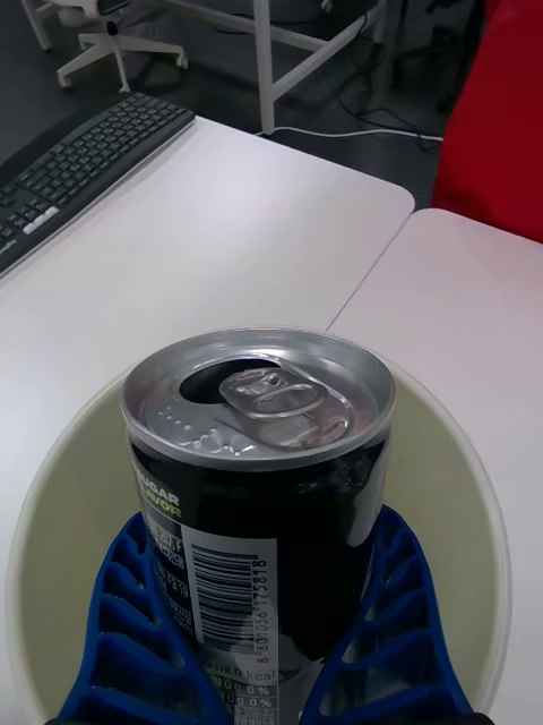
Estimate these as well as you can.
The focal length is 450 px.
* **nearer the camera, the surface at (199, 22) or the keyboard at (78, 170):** the keyboard at (78, 170)
